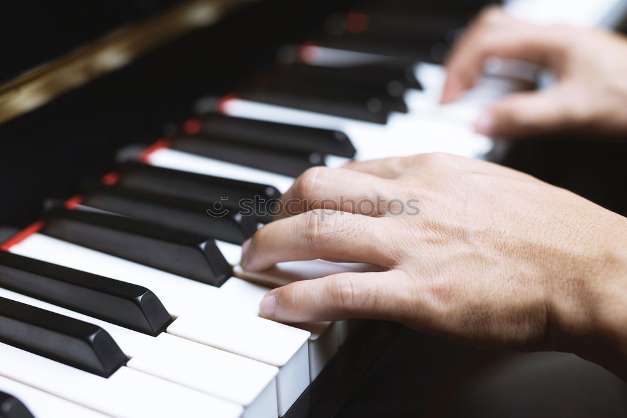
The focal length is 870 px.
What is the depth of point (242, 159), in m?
0.474
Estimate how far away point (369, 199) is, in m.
0.390
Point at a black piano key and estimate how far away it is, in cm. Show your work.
Position in the image: (142, 244)
Opposite edges: (46, 217), (231, 270)
Size in pixels = √((231 - 46)² + (270 - 217)²) = 192 px
Real size ≈ 8.9 cm
Distance = focal length · real size / size in pixels = 870 · 8.9 / 192 = 40.3 cm
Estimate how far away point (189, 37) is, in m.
0.525
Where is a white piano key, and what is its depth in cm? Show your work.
Position in the image: (196, 311)
Opposite edges: (36, 234), (306, 364)
Size in pixels = √((306 - 36)² + (364 - 234)²) = 300 px
Real size ≈ 12.7 cm
Distance = focal length · real size / size in pixels = 870 · 12.7 / 300 = 36.8 cm
